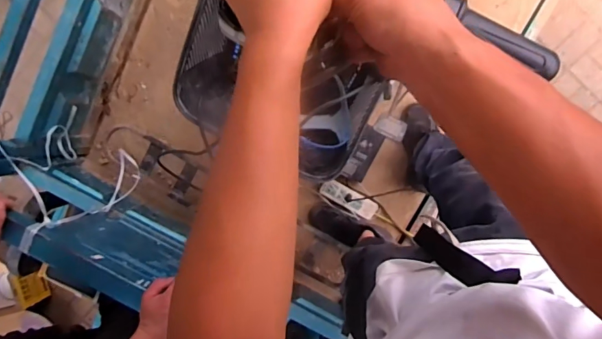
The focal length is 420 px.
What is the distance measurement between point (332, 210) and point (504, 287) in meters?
0.919

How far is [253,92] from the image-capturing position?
0.918 feet

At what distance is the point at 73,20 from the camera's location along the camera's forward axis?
102.1 cm

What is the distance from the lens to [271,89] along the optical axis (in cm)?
28.0

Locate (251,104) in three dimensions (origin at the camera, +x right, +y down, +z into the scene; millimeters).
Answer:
(-34, -43, 277)

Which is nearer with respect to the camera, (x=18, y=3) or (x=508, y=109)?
(x=508, y=109)

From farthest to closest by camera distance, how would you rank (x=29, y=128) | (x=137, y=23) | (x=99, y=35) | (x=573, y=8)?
1. (x=573, y=8)
2. (x=137, y=23)
3. (x=99, y=35)
4. (x=29, y=128)

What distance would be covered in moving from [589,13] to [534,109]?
6.375ft

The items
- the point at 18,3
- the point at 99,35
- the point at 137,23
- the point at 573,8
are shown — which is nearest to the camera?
the point at 18,3

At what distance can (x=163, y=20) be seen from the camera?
1.306 metres

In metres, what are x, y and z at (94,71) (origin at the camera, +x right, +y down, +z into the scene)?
(-0.611, -0.286, 1.225)

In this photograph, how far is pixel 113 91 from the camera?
1.318 meters

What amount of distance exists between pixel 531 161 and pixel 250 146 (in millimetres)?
171

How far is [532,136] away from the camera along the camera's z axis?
0.255 meters

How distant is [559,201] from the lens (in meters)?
0.252

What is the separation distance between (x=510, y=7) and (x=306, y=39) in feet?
3.963

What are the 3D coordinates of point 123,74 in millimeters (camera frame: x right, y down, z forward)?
(-565, -298, 1319)

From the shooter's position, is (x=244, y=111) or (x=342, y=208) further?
(x=342, y=208)

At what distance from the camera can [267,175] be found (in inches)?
10.98

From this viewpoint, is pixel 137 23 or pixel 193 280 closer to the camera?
pixel 193 280

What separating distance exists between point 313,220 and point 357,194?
160 mm

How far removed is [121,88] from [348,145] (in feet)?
3.125

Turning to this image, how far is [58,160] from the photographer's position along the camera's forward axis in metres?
1.204
